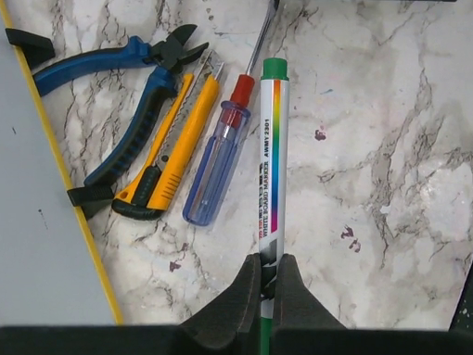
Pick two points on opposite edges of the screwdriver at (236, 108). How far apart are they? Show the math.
True span: about 2.2 cm
Opposite edges: (222, 103), (250, 113)
Span in the image = sqrt((250 - 222)^2 + (113 - 103)^2) = 30 px
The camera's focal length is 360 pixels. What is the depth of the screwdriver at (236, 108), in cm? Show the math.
Distance from the camera = focal length * true span / span in the image = 360 * 2.2 / 30 = 26.4 cm
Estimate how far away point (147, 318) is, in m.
0.279
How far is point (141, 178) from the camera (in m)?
0.271
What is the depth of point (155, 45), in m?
0.285
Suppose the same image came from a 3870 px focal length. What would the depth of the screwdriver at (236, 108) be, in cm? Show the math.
Distance from the camera = focal length * true span / span in the image = 3870 * 2.2 / 30 = 283.8 cm
